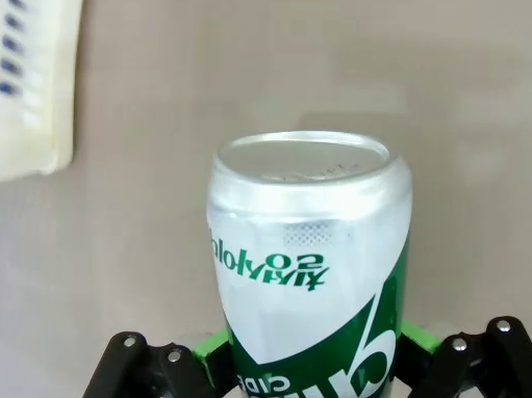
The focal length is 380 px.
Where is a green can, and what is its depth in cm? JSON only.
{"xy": [310, 253], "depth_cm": 7.3}
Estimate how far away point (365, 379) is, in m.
0.086
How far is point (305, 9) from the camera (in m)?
0.142
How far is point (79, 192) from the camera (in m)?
0.191
